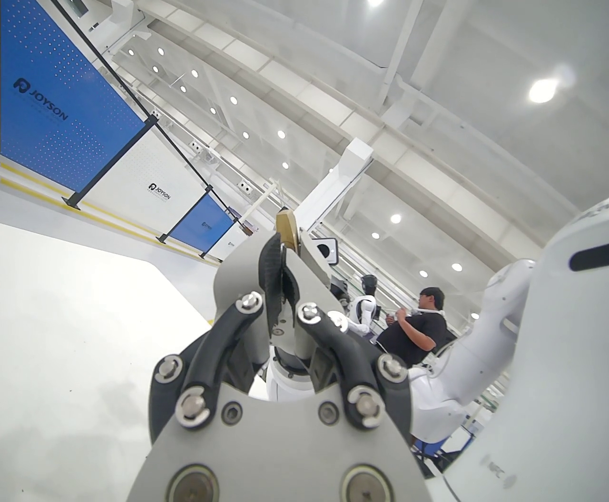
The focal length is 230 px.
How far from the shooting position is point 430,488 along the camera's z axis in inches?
7.99

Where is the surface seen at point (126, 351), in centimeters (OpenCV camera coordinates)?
(-25.5, 15.4, 34.9)

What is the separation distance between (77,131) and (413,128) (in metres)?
6.877

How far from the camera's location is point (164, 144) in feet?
7.697

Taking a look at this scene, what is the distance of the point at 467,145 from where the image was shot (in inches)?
212.34

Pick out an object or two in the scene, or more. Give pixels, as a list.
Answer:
- brass lock [288,226]

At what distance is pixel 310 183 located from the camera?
762.1cm

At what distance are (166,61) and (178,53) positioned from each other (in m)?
0.595

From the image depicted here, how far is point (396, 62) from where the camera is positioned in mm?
5011

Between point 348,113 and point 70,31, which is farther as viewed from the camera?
point 348,113

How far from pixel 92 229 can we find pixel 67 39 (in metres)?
1.364

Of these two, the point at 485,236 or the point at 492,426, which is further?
the point at 485,236

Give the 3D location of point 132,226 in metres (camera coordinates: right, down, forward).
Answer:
(-1.925, -0.338, 2.761)

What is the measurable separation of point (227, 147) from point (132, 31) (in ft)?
15.846

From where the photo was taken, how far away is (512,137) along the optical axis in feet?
15.182

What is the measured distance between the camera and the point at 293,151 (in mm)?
7343

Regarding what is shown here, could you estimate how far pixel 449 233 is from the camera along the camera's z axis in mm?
6490

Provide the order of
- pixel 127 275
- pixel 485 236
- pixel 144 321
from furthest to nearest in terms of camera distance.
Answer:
pixel 485 236 → pixel 127 275 → pixel 144 321
